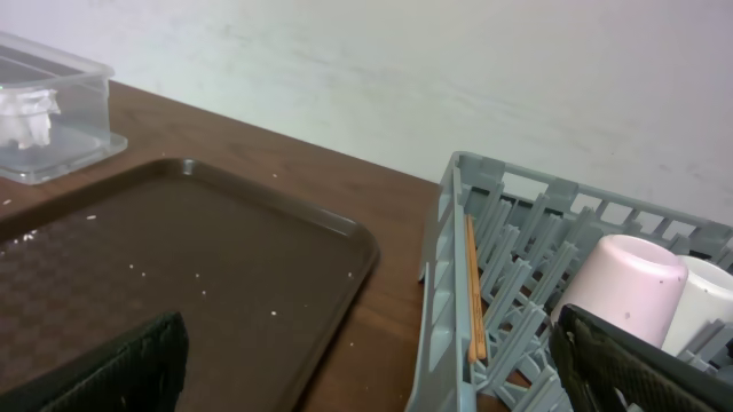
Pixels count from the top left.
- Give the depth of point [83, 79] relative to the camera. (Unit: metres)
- around 0.392m
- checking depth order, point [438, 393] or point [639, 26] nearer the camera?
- point [438, 393]
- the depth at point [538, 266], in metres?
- around 0.439m
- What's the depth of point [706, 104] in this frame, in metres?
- around 0.480m
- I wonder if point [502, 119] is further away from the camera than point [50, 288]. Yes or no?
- yes
